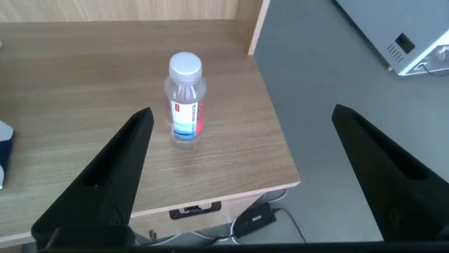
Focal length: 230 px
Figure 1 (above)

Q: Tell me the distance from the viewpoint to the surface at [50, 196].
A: 331 millimeters.
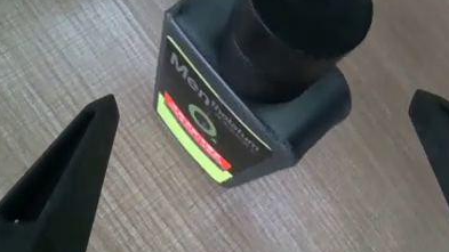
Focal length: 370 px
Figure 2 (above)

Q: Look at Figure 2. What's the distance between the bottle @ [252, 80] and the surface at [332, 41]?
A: 26 millimeters.
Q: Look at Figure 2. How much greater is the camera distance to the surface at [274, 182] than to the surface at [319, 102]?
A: 100 millimeters.
